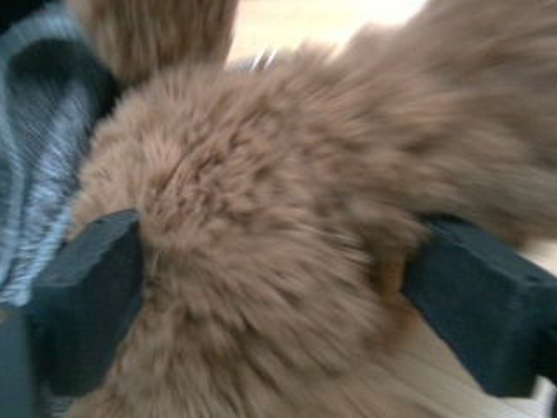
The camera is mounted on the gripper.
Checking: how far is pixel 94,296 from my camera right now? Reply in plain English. From the lens, pixel 94,296 is about 0.067 meters away.
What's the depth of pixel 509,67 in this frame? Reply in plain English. From where the picture was taken, pixel 509,67 is about 0.084 meters away.
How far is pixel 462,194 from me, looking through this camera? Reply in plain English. Looking through the camera, pixel 462,194 is about 0.088 meters away.
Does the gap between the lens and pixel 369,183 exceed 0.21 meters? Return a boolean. False
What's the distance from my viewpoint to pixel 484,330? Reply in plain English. The camera sees pixel 484,330 at a depth of 0.077 meters.
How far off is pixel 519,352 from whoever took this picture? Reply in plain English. The estimated depth of pixel 519,352 from the camera is 0.072 meters.
